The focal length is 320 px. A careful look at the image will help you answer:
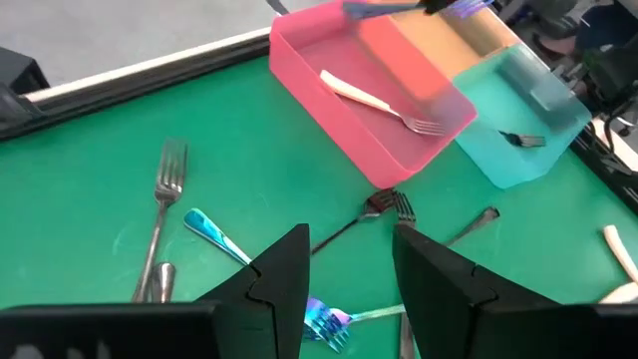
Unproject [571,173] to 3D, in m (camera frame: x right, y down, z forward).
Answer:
(0.452, -0.017, 0.579)

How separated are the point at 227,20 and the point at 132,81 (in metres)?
1.464

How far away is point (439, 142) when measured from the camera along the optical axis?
19.13 inches

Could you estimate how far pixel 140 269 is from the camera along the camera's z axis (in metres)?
0.288

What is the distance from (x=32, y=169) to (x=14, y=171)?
0.013 meters

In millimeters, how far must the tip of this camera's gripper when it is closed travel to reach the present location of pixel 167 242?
255

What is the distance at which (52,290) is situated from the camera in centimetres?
26.1

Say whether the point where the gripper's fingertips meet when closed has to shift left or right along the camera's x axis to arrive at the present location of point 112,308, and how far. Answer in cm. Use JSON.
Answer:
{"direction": "left", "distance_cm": 3.4}

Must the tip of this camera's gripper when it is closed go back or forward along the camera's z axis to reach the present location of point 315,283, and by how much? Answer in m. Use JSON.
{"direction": "forward", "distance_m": 0.226}

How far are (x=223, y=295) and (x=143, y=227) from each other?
0.287 meters

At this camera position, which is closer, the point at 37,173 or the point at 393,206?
the point at 37,173

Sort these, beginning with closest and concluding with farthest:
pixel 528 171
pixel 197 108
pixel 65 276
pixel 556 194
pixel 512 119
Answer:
1. pixel 65 276
2. pixel 197 108
3. pixel 528 171
4. pixel 556 194
5. pixel 512 119

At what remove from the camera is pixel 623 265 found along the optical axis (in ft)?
1.658

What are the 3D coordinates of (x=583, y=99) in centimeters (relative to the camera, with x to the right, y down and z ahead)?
(47.2, -15.1, 57.7)

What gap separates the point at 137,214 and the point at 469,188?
0.428 m

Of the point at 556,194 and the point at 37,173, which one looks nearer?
the point at 37,173

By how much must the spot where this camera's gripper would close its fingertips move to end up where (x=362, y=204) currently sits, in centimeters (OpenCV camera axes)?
(3.9, 0.8, 28.9)

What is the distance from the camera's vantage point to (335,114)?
39.0 cm

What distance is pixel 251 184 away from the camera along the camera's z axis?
36.1 cm

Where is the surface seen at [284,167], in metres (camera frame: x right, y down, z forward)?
(-0.045, -0.019, 0.385)

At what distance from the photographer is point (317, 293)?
13.07 inches

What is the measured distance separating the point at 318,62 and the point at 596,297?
0.531 meters

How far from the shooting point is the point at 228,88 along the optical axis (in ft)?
1.332

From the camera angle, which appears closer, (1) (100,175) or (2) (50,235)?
(2) (50,235)

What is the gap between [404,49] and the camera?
48.6cm

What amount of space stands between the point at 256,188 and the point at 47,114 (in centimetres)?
21.0

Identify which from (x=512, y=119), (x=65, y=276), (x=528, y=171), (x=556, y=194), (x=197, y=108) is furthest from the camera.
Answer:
(x=512, y=119)
